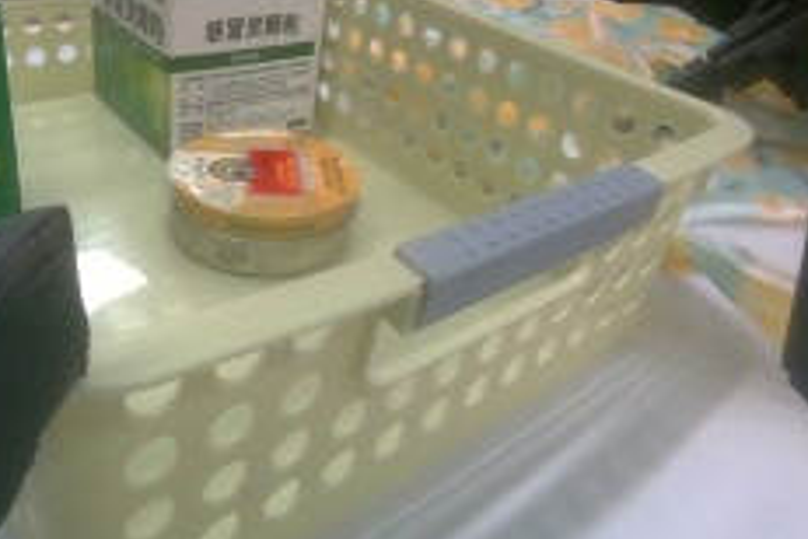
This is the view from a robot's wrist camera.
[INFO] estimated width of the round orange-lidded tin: 0.065 meters
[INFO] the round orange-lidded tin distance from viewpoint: 0.268 meters
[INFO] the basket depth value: 0.137 meters
